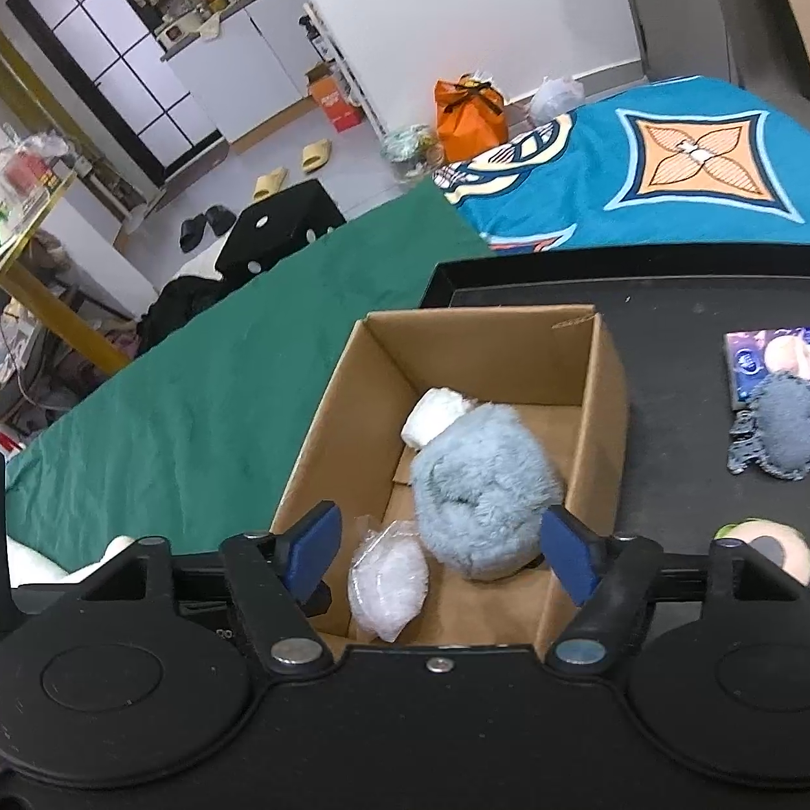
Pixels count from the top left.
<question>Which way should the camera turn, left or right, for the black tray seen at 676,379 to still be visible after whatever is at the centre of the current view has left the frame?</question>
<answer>Right</answer>
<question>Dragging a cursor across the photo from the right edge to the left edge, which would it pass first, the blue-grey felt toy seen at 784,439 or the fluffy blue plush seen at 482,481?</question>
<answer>The blue-grey felt toy</answer>
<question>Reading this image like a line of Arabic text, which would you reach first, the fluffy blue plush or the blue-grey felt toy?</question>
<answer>The blue-grey felt toy</answer>
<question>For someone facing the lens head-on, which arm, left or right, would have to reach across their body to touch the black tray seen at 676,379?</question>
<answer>Right</answer>
